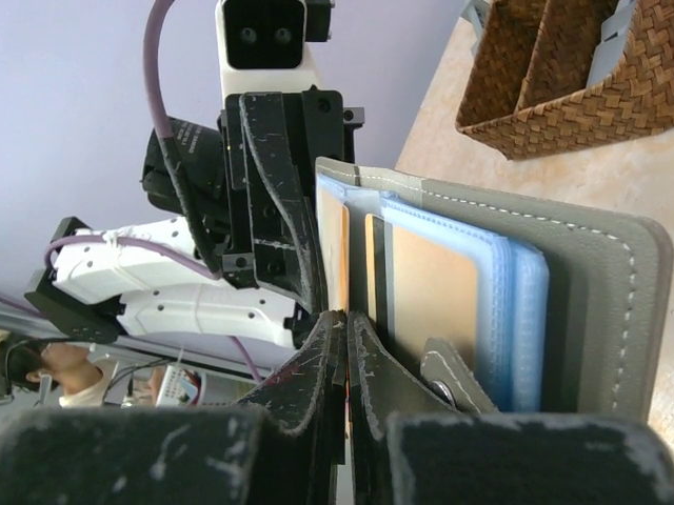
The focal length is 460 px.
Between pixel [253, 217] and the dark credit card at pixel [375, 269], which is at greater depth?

pixel [253, 217]

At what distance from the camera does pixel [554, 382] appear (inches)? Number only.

3

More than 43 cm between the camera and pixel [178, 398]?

Yes.

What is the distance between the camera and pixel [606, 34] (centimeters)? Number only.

40

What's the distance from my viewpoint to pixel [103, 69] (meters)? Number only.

0.67

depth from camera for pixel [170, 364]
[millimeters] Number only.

831

